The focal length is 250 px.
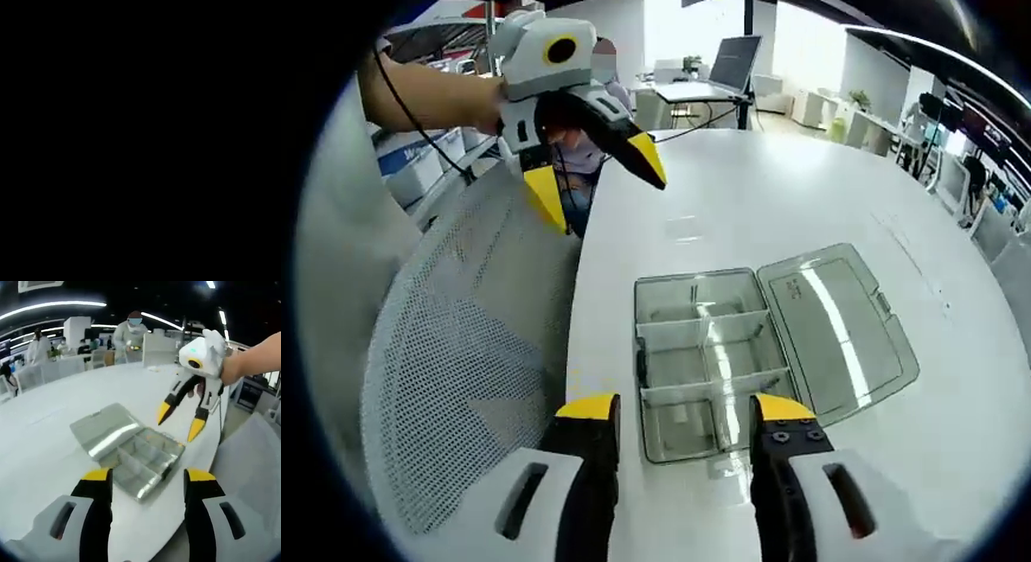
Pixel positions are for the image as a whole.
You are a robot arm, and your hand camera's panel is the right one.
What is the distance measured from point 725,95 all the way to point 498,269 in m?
0.81

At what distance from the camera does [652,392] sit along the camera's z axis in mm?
167

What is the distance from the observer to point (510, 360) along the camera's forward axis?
0.22 metres

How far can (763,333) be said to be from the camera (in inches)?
8.25

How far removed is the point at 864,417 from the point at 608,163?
0.64 metres

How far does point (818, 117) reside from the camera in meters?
2.86

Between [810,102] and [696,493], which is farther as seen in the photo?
[810,102]

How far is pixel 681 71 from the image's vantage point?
1.80 metres

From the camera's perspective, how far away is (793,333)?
0.20m

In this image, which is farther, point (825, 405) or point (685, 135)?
point (685, 135)

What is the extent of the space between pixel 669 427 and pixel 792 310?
0.15 meters

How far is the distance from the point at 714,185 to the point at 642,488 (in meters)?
0.46

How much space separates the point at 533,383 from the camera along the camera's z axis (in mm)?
226

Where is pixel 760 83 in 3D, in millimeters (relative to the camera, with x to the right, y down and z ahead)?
(825, -1670, 1470)

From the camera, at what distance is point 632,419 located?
0.20 meters

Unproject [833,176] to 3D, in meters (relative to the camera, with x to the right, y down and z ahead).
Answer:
(0.437, -0.270, 0.473)

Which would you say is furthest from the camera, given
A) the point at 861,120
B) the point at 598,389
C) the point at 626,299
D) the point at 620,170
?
the point at 861,120
